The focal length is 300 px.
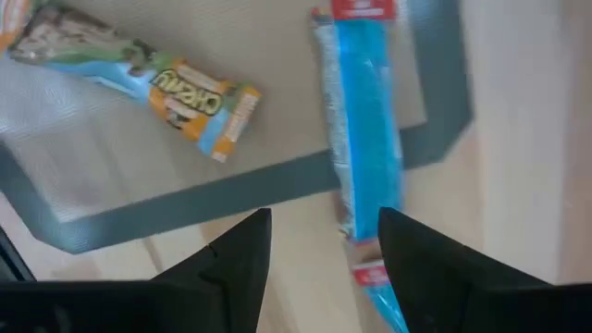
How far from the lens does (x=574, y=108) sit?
0.517 ft

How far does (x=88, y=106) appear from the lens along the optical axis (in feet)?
0.577

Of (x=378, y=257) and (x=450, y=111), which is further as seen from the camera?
(x=378, y=257)

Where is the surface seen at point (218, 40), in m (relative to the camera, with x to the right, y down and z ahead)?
(-0.041, -0.067, 0.159)

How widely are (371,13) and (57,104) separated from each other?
0.184 metres

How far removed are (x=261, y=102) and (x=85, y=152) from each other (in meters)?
0.116

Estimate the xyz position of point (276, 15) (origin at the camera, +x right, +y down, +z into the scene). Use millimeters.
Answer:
(-11, -78, 154)

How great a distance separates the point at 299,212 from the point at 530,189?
5.40 inches

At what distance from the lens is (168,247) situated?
20.6 centimetres

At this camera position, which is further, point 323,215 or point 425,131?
point 323,215

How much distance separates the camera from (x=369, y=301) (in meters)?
0.210

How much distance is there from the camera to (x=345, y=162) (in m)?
0.163

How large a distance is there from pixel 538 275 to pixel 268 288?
0.178 meters

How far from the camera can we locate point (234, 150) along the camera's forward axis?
0.588ft

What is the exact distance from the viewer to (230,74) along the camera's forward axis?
16.4 cm

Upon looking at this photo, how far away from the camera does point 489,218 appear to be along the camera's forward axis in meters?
0.182

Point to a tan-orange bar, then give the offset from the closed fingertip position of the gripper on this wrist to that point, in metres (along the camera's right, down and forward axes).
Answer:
(139, 68), offset (-0.090, -0.068, 0.041)
